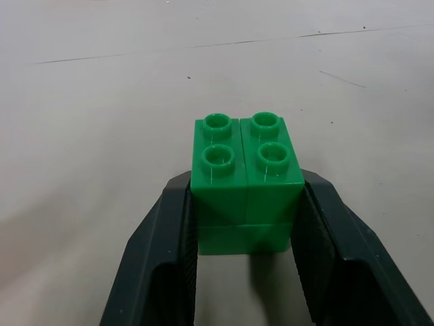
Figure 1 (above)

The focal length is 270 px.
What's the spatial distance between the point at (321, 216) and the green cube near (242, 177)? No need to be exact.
Around 2 centimetres, point to point.

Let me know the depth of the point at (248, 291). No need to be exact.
About 9 centimetres.

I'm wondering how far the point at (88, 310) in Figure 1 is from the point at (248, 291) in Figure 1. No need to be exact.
That's roughly 5 centimetres.

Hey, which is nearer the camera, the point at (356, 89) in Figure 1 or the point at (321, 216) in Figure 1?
The point at (321, 216) in Figure 1, I think.

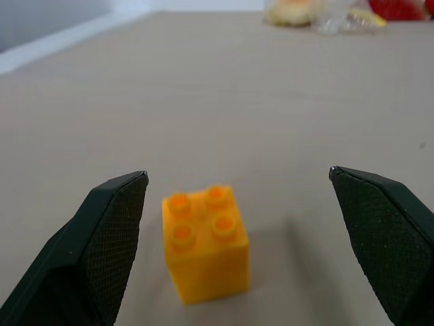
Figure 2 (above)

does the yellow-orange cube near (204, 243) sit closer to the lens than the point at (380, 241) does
Nope

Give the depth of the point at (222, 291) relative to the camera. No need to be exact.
It's 12 centimetres away.

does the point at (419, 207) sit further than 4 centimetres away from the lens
Yep

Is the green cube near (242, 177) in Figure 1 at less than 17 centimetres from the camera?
Yep

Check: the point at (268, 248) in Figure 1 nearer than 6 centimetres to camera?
Nope

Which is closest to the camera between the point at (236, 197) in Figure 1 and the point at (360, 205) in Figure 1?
Closer: the point at (236, 197) in Figure 1

